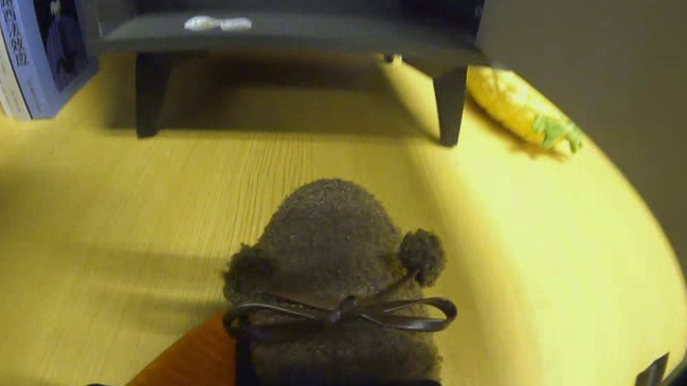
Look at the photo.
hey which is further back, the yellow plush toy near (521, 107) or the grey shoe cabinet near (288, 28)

The yellow plush toy lies farther out.

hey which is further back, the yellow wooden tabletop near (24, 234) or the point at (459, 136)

The point at (459, 136) lies farther out.

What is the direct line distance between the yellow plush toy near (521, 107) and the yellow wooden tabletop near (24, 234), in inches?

Roughly 10.1 in in a straight line.

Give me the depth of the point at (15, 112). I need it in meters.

Roughly 0.130 m.

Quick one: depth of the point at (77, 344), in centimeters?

The depth is 7.3 cm.

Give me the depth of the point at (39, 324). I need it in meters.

Roughly 0.072 m from the viewpoint.

